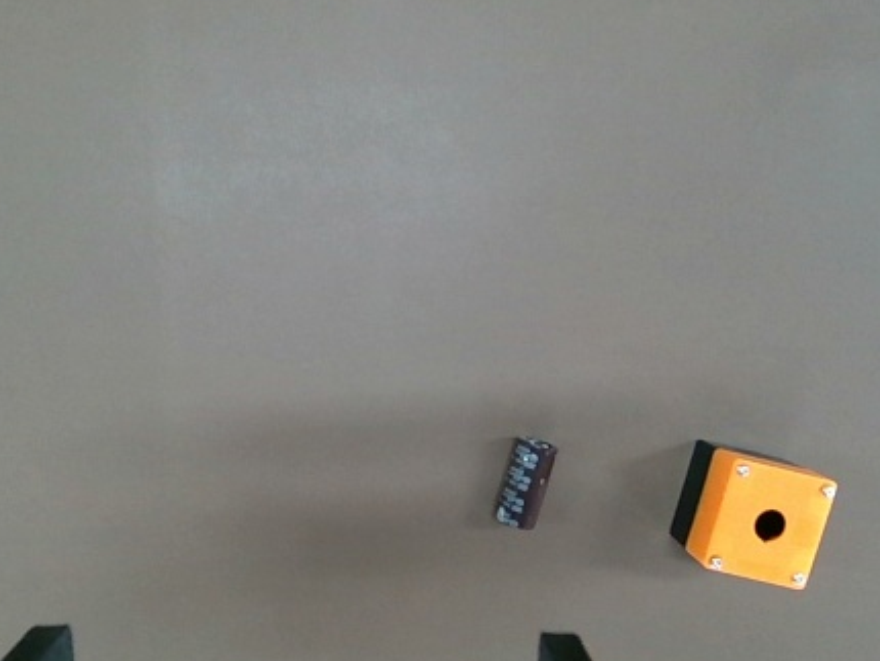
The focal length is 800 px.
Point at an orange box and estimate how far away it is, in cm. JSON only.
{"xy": [754, 512], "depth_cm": 51.7}
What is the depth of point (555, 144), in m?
0.549
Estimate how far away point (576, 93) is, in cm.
54.5
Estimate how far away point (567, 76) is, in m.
0.543
